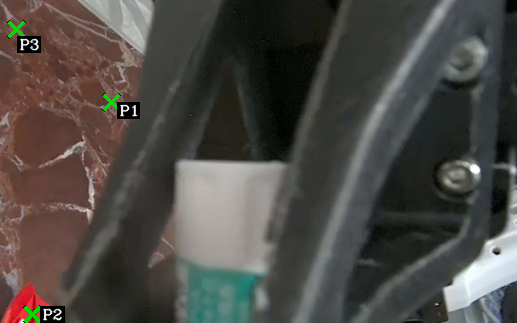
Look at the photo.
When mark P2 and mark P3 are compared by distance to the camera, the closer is mark P2.
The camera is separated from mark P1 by 45.4 cm.
